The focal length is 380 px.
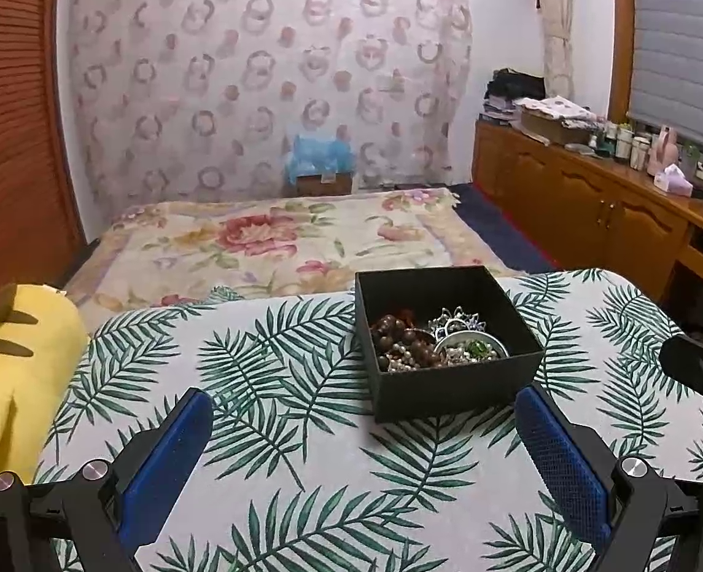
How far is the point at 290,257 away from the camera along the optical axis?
1.065 metres

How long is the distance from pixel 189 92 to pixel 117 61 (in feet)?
1.587

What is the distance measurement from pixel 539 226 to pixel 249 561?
74.05 inches

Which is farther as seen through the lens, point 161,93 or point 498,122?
point 498,122

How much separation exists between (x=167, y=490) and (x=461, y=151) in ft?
7.940

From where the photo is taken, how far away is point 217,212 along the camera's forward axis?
4.333 feet

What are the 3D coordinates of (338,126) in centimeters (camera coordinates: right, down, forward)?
(-7.7, -89.4, 199.8)

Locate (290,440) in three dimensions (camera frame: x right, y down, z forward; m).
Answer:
(-0.045, 0.111, 0.256)

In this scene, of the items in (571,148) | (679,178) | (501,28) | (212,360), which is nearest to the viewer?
(212,360)

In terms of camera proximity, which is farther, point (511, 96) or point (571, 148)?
point (511, 96)

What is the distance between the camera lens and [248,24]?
1.578 metres

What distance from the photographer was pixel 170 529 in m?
0.187

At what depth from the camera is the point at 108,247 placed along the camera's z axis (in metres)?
1.040

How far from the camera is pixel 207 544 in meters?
0.183

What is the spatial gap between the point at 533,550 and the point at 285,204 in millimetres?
1335

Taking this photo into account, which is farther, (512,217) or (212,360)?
(512,217)

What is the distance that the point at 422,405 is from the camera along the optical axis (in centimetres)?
26.1

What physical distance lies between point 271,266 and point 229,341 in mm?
687

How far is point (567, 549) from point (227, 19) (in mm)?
2211

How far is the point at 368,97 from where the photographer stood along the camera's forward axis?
1933 mm

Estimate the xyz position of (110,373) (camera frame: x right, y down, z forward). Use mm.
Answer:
(-229, 83, 298)

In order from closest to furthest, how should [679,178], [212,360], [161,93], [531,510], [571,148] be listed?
[531,510], [212,360], [679,178], [571,148], [161,93]

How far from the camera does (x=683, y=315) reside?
1.102m
